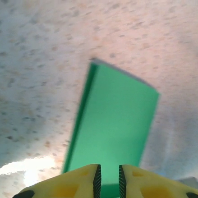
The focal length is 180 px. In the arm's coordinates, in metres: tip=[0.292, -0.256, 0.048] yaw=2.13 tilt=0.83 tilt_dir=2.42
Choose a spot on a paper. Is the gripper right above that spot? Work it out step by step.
Paper: at (114, 127)
Where the gripper would land: (67, 146)
Offset right in the picture ~ 0.046 m
Offset up in the picture ~ 0.002 m
Picture right, in the arm's axes = (cos(yaw), sin(yaw)) = (cos(2.13), sin(2.13)) = (-0.531, 0.848)
Picture up, in the arm's axes = (-sin(yaw), cos(yaw)) = (-0.848, -0.531)
Move = offset right * picture right + offset up * picture up = 0.046 * (-0.531, 0.848) + 0.002 * (-0.848, -0.531) = (-0.026, 0.038) m
Goal = tip + move = (0.292, -0.256) + (-0.026, 0.038) = (0.266, -0.218) m
Length of the move = sqrt((-0.026)**2 + 0.038**2) = 0.046 m
Lined up (within 0.02 m)? 0.046 >= 0.02, so no
